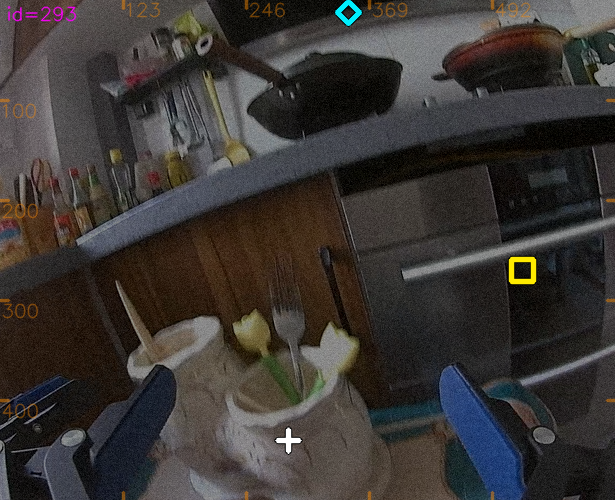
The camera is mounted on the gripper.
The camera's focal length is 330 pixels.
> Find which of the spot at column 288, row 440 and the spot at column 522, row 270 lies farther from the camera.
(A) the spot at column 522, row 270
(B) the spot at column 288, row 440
(A)
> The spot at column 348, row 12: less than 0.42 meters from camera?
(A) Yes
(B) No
(B)
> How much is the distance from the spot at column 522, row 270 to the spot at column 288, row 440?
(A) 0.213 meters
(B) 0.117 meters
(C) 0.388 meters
(C)
